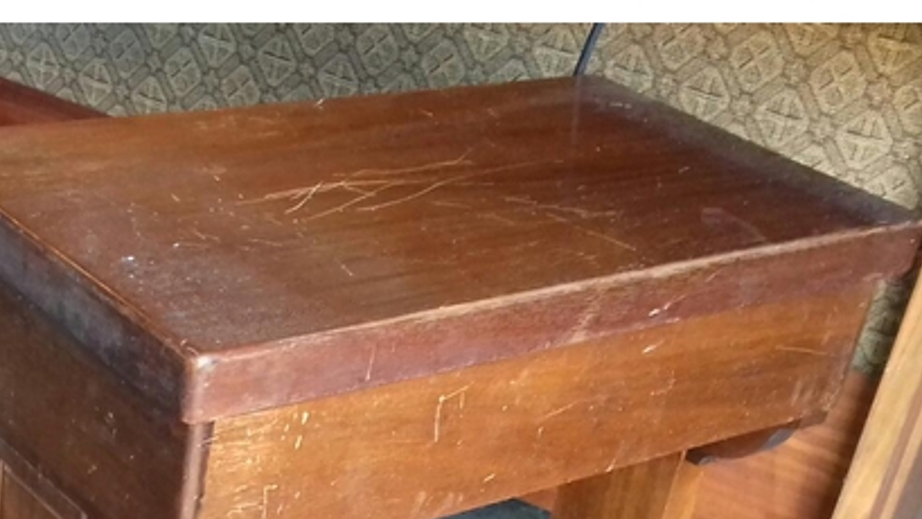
farther from camera: the wooden side panel at pixel <512, 425> or the spot at pixel <603, 107>? That would be the spot at pixel <603, 107>.
Tell me the distance from the camera to the desk lid at pixel <391, 233>. [meters] 1.6 m or so.
At what distance from the camera does the spot at pixel <562, 165> appear? [meters] About 1.8 m from the camera.
Camera-to-spot at pixel <197, 215> range? [meters] The spot at pixel <197, 215> sits about 1.6 m away.
What's the length of the vector from the spot at pixel <562, 165> to the wooden side panel at pixel <512, 425>? [meters] Best guess: 0.3 m.
